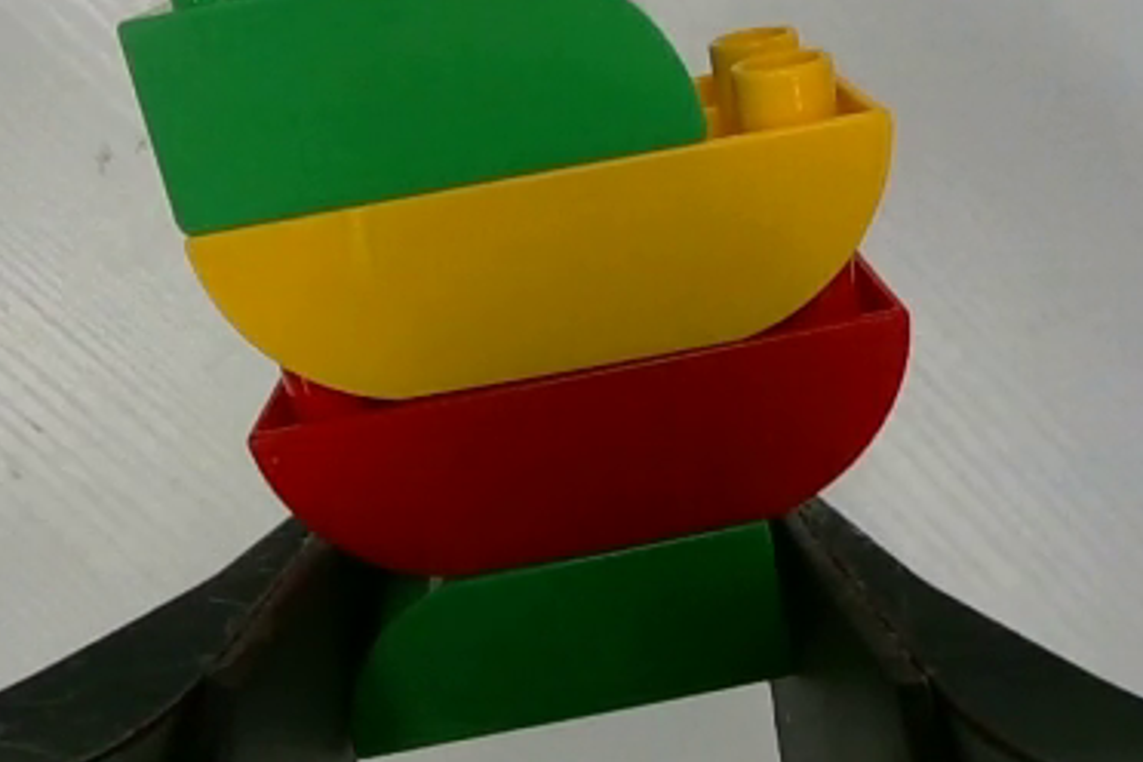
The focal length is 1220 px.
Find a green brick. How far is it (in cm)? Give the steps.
Location: (425, 69)
Endpoints: (138, 98), (633, 5)
Apparent size = sqrt((633 - 138)^2 + (98 - 5)^2) = 504 px
Physical size ≈ 4.1 cm
Distance = focal length * physical size / apparent size = 1220 * 4.1 / 504 = 9.9 cm
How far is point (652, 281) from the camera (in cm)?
10.6
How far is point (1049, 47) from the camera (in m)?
0.207
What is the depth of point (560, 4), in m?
0.097
